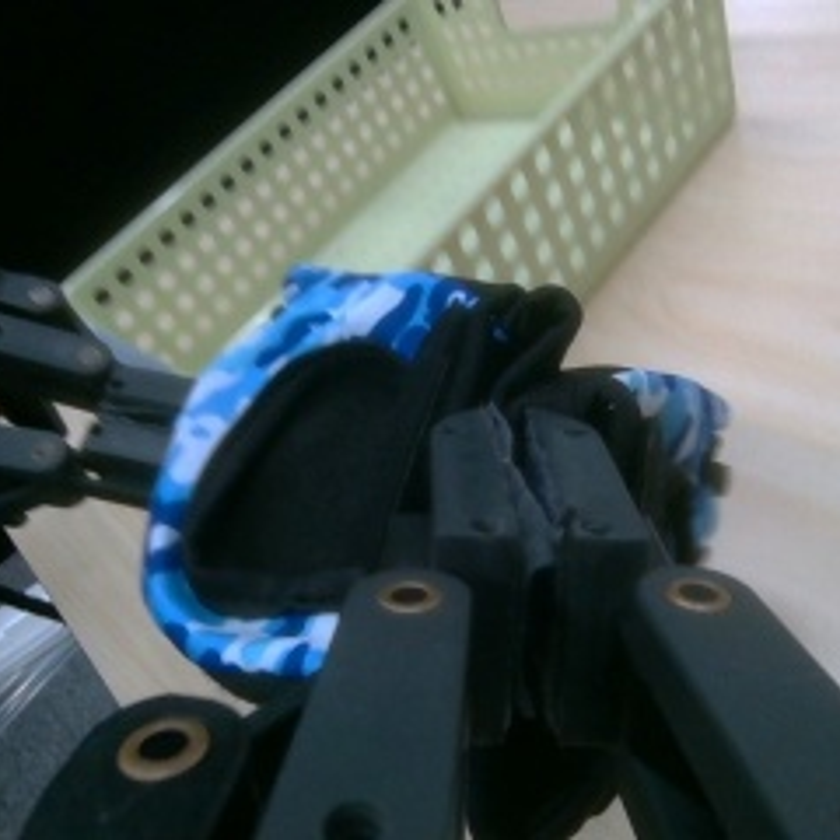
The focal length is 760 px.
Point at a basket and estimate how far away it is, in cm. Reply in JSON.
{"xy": [477, 148], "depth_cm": 45.2}
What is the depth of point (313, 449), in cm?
12.0
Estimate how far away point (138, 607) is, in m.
0.33
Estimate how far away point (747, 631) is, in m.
0.07
